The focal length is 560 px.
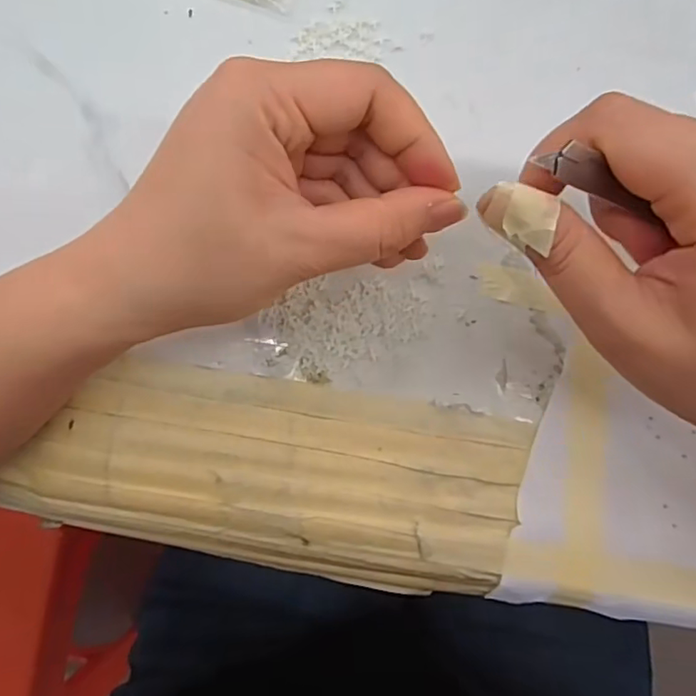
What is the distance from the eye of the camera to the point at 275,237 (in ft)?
0.531

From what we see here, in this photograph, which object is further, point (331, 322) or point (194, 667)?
point (194, 667)

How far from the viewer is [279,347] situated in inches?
9.34

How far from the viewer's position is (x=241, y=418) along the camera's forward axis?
23.2cm

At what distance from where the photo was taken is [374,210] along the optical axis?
0.171 meters

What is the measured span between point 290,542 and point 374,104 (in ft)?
0.560

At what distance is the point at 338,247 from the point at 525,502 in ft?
0.445

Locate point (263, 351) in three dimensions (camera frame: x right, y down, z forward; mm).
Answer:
(-37, 0, 237)

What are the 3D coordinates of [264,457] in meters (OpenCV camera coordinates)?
(-0.035, 0.042, 0.230)

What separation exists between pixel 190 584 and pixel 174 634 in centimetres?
3.3

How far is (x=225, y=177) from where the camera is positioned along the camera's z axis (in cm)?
15.1

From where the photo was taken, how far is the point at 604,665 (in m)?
0.426

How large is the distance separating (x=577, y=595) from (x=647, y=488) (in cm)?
5.1

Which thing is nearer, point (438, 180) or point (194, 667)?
point (438, 180)

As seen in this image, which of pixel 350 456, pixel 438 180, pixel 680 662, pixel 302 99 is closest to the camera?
pixel 302 99

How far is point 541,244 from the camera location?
16.5 centimetres

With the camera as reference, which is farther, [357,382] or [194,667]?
[194,667]

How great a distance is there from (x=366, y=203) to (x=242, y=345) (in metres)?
0.094

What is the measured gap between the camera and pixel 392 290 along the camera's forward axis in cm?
23.8

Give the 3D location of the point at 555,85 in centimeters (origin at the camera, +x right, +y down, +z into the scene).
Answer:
(9.2, -11.8, 24.5)

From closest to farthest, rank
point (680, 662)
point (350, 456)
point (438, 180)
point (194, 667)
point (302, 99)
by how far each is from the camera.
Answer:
point (302, 99) < point (438, 180) < point (350, 456) < point (194, 667) < point (680, 662)

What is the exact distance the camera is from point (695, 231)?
15.1 centimetres

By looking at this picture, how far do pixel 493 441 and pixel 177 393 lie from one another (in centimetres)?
13.2
